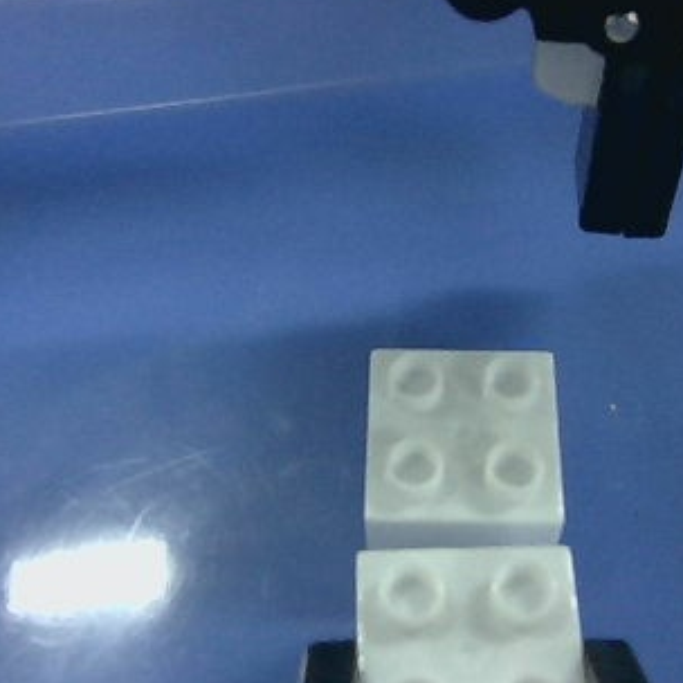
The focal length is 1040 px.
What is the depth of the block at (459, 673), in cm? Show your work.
True size ~ 3.1 cm
Opposite edges: (358, 676), (583, 671)
Apparent size = sqrt((583 - 358)**2 + (676 - 671)**2) = 225 px
Depth = focal length * true size / apparent size = 1040 * 3.1 / 225 = 14.3 cm
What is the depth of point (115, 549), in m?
0.188
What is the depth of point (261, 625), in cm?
18.0
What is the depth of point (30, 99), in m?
0.237
